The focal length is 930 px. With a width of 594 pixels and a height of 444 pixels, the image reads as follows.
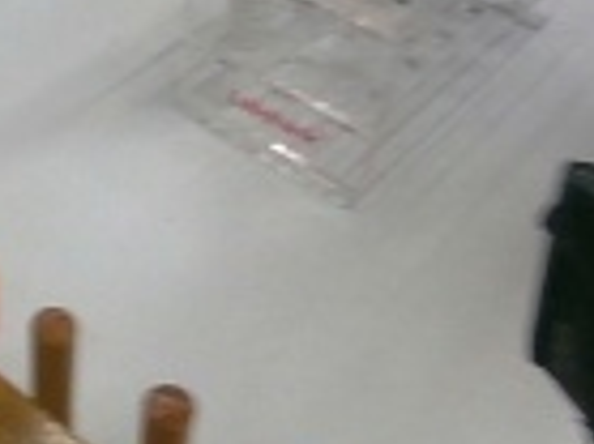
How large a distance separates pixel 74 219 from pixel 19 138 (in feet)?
0.153

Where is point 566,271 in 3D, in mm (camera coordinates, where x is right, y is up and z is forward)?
(25, -5, 97)

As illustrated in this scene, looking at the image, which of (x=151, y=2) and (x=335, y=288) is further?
(x=151, y=2)

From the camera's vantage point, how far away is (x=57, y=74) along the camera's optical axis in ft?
1.174

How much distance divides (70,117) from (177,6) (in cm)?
8.8

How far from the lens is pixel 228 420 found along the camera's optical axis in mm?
264

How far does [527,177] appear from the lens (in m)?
0.358

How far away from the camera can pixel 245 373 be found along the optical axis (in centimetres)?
27.7

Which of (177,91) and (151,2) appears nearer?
(177,91)

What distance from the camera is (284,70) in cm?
31.6

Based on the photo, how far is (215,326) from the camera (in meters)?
0.286

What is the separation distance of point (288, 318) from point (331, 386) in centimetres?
2.6

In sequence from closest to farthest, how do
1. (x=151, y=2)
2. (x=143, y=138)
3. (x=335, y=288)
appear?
1. (x=335, y=288)
2. (x=143, y=138)
3. (x=151, y=2)

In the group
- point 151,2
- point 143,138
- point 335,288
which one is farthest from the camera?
point 151,2

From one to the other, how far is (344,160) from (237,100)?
0.045 metres

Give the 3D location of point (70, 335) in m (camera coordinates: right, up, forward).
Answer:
(-0.046, -0.023, 0.186)

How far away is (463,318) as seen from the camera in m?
0.306

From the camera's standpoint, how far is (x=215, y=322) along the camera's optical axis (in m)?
0.287

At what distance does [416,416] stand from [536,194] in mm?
112

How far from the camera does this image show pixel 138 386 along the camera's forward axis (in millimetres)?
266

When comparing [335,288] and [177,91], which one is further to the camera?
[177,91]

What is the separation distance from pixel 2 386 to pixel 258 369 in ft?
0.409

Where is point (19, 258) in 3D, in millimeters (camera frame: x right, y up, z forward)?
(-90, -12, 291)
